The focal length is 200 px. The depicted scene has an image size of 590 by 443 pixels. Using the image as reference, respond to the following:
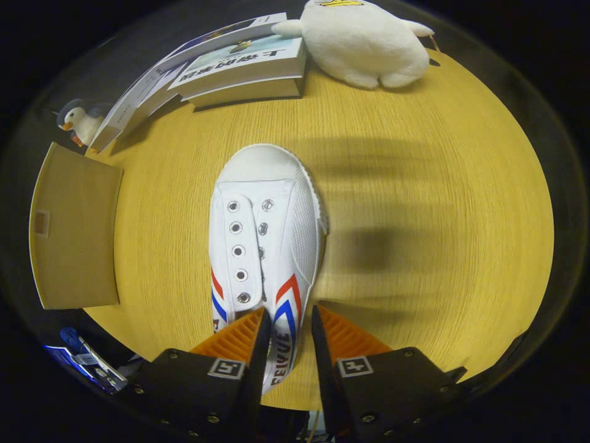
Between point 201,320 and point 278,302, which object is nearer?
point 278,302

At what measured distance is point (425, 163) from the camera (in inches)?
6.04

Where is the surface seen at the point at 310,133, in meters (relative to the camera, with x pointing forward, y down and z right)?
(0.182, -0.100, 0.015)

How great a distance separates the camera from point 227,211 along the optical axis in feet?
0.451

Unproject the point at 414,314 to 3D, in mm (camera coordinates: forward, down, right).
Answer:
(136, 92, 105)

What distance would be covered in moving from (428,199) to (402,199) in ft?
0.083

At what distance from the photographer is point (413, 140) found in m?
0.159

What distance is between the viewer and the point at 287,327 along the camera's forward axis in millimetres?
121

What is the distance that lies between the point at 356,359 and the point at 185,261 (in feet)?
0.642

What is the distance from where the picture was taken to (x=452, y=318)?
0.410 ft

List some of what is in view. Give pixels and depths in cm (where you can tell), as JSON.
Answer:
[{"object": "white plush toy", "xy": [362, 42]}, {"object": "white canvas shoe", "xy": [261, 246], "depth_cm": 13.2}, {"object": "tan cardboard storage box", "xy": [74, 227]}]

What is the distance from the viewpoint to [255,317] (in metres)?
0.119

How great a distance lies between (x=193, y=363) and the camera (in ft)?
0.191

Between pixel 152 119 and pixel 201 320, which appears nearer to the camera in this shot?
pixel 201 320

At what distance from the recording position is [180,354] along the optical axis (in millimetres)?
63

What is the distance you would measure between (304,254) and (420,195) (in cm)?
11.7

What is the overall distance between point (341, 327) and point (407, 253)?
0.089m
